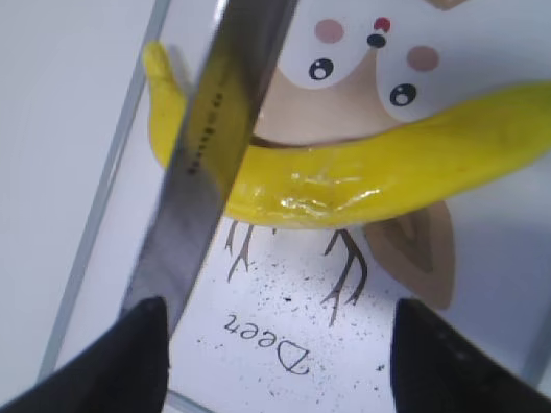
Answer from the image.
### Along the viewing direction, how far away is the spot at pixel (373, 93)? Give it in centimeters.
22.8 centimeters.

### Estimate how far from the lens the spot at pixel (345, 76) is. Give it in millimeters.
230 millimeters.

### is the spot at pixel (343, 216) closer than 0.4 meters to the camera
Yes.

